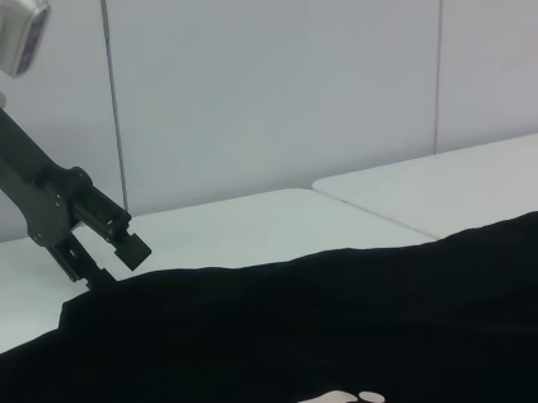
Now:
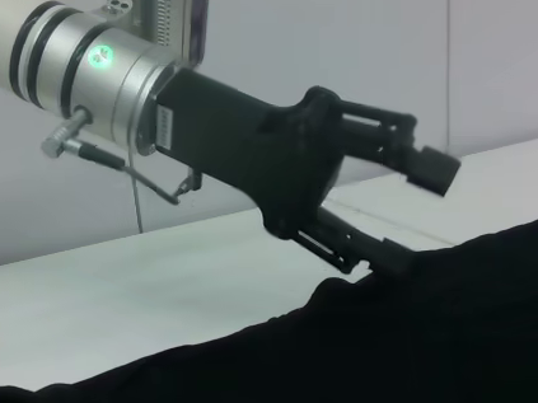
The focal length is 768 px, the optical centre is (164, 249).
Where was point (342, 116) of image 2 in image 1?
moved
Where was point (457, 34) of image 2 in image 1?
[448, 29]
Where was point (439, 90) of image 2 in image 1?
[429, 85]
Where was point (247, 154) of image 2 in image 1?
moved
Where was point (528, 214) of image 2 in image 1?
[513, 210]
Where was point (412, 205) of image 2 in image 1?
[398, 198]
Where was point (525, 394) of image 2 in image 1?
[504, 387]
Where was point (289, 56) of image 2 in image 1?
[280, 45]
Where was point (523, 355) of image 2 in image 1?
[503, 349]
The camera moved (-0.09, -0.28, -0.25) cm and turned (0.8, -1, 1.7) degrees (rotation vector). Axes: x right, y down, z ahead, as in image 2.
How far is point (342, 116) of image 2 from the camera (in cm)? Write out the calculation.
Match in image 1: it moved, so can't triangulate
Estimated depth ≈ 41.5 cm
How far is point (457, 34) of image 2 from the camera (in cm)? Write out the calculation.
Match in image 1: (448, 29)
Lens distortion: small
Corrected for the turn = (448, 29) rotated by (-0.8, 1, -1.7) degrees = (456, 31)
Disparity in y = 31 - 34 = -3 px, too small to triangulate
Estimated depth ≈ 87.9 cm
